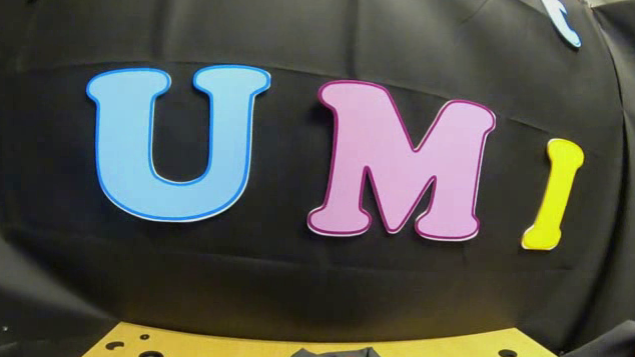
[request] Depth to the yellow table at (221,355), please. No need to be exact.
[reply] ~55 cm.
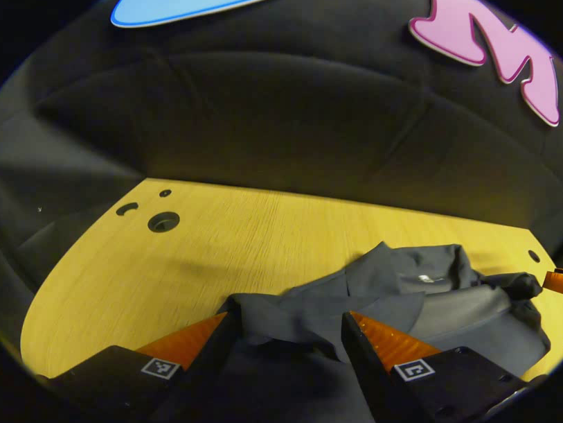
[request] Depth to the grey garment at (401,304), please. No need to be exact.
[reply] ~20 cm.
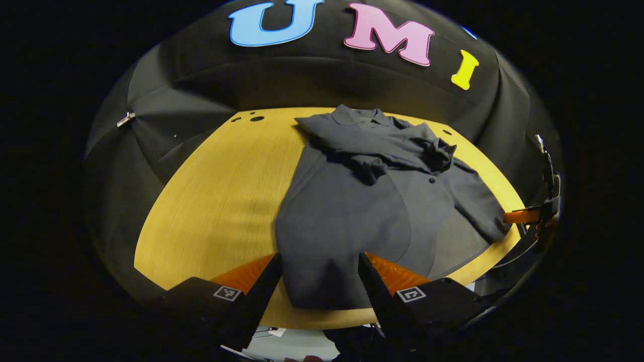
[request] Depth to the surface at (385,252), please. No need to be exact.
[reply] ~17 cm.
